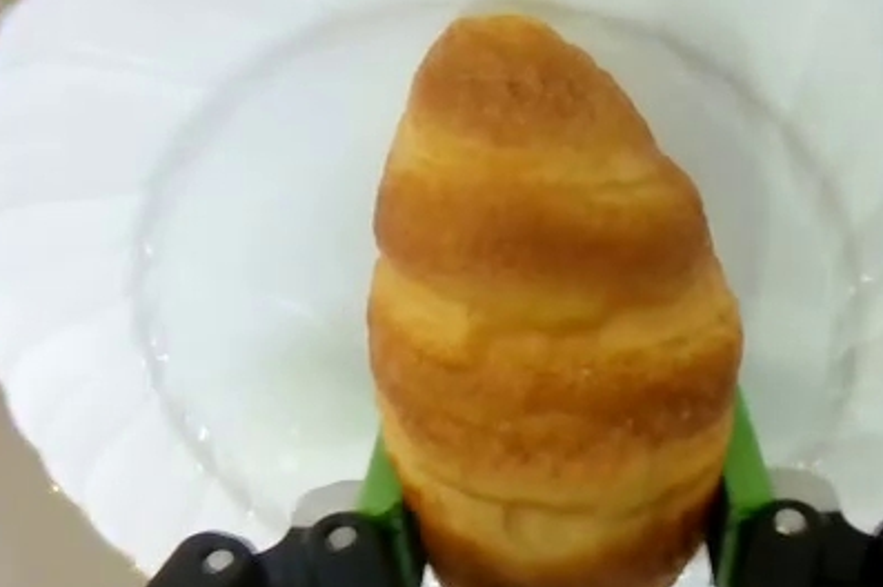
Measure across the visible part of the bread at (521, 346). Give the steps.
Actual size ≈ 5.1 cm
Edge pixels: (372, 346), (739, 346)
Size in the image = 739 − 372 = 367 px
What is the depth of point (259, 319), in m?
0.146
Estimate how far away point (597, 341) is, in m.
0.100
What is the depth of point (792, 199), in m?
0.128
